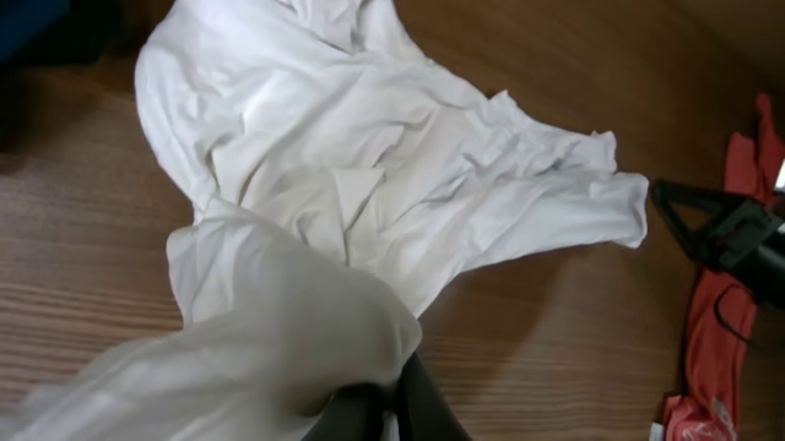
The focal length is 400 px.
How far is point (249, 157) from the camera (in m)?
0.292
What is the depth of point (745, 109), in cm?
67.7
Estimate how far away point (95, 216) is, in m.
0.257
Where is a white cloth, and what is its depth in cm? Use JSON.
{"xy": [309, 124], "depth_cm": 31.8}
